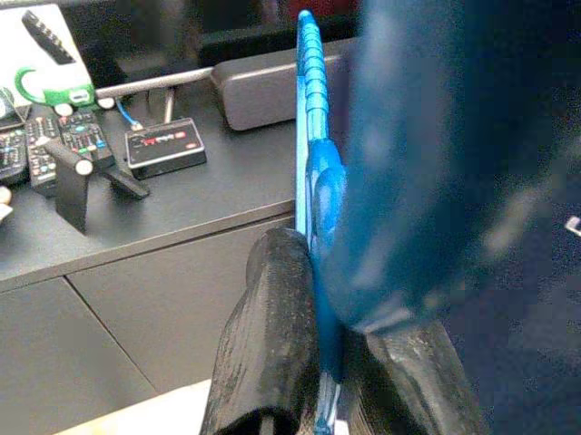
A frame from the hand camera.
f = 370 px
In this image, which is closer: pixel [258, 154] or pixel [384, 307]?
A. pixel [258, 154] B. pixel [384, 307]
B
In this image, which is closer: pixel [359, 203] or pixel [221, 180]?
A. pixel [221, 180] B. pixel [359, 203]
B
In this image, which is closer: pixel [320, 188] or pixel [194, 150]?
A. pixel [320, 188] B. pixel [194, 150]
A
